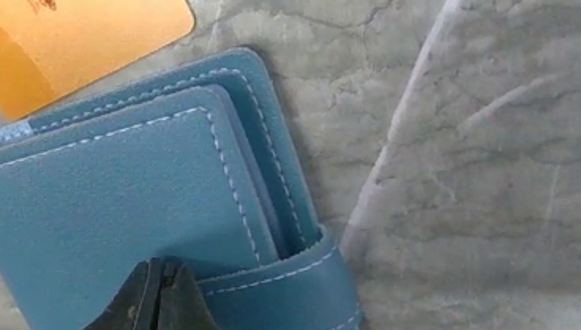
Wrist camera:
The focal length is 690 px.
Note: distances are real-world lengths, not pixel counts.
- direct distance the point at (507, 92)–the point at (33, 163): 0.097 m
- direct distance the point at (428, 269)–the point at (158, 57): 0.075 m
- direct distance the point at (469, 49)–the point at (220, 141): 0.050 m
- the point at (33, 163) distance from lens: 0.141 m
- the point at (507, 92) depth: 0.138 m
